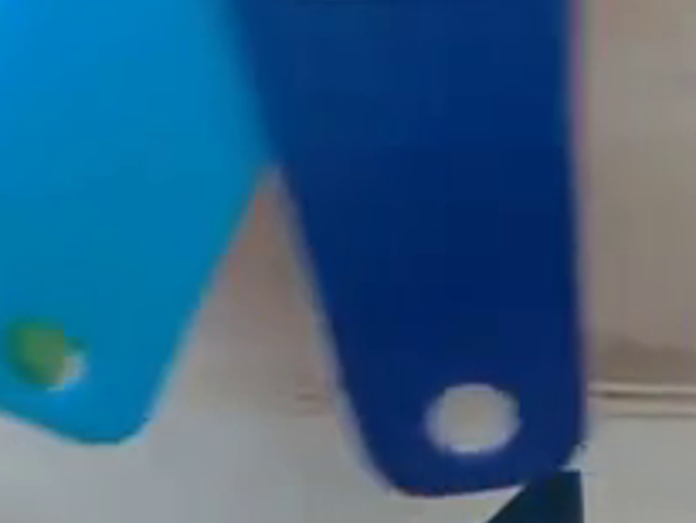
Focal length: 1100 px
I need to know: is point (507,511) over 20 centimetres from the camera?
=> No
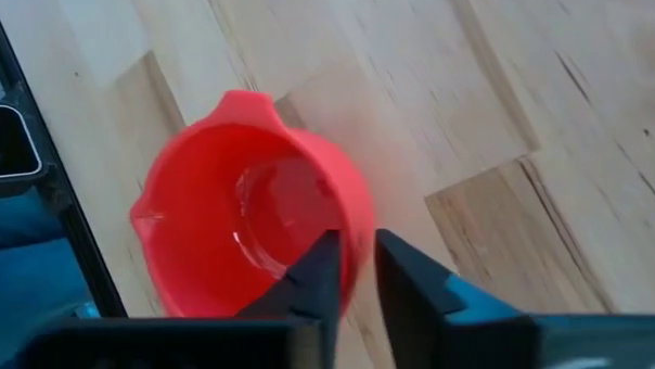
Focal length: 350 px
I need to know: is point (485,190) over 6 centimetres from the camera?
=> Yes
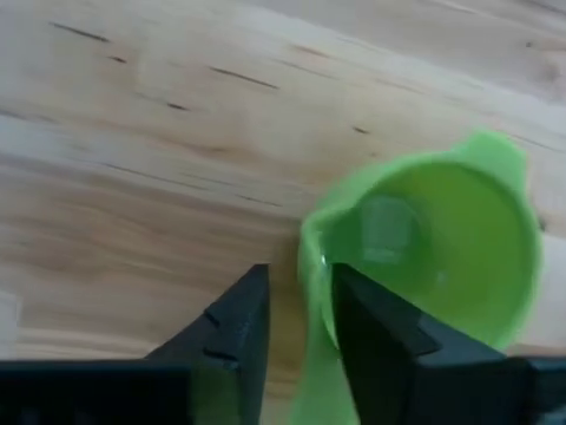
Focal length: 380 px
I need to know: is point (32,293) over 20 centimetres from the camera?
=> No
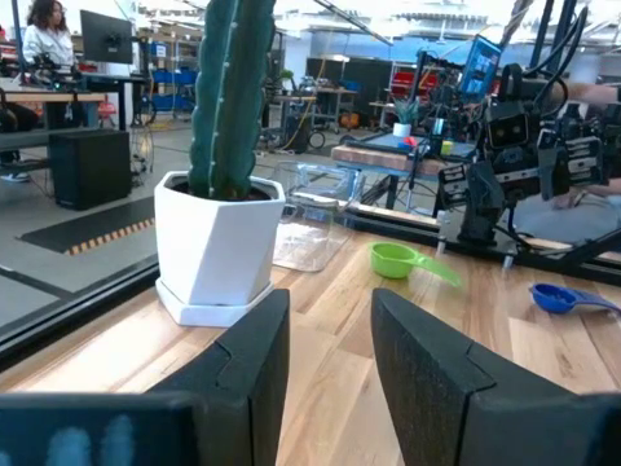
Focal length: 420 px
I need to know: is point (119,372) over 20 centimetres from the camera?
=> Yes
